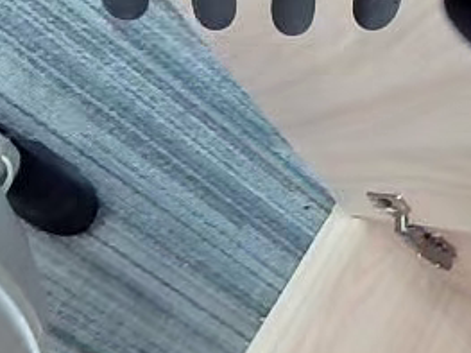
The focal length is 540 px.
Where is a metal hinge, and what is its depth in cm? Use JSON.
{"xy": [434, 248], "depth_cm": 52.8}
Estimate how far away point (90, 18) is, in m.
0.589
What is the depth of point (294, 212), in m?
0.662
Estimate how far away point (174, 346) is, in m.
0.595
